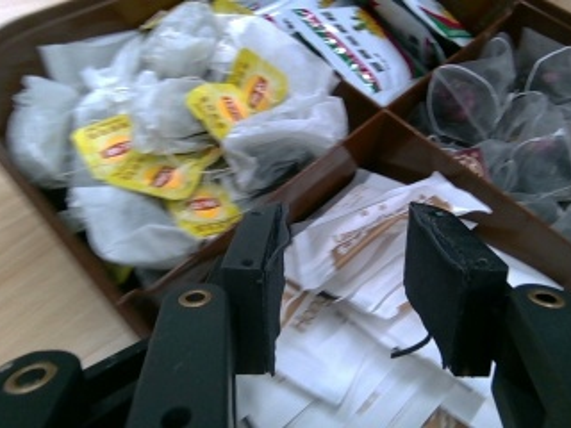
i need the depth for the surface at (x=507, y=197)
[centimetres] 15
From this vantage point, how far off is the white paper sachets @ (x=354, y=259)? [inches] 6
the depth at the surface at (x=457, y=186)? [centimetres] 16
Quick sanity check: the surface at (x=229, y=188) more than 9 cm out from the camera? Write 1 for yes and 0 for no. 1
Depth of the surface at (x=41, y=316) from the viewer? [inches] 7
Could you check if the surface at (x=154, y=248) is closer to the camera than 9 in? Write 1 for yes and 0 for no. 1
